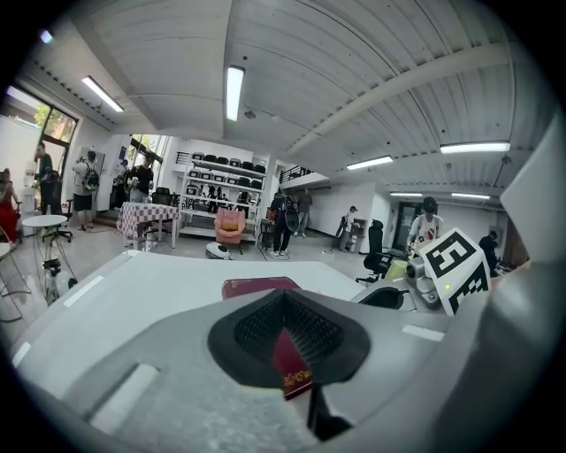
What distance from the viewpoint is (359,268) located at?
3.10 meters

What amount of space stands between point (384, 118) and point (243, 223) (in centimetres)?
341.7

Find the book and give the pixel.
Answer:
(291, 365)

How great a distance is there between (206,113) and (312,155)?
3.09 meters

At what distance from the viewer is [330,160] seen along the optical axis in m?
3.90

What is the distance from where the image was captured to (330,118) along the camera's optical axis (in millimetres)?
2034

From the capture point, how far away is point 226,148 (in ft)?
19.05

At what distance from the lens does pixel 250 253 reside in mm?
2888

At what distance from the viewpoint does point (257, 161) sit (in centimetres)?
691.1

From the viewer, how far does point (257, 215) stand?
151.05 inches

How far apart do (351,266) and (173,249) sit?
160.16 inches

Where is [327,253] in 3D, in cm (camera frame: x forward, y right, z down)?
(405.2, 143.2, 94.1)

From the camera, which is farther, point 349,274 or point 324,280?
point 349,274

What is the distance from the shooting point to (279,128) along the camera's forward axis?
2.77 metres

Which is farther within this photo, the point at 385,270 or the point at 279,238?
the point at 279,238

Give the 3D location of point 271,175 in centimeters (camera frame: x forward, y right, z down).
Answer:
(384.1, -33.8, -144.0)

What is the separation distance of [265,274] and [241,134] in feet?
13.02
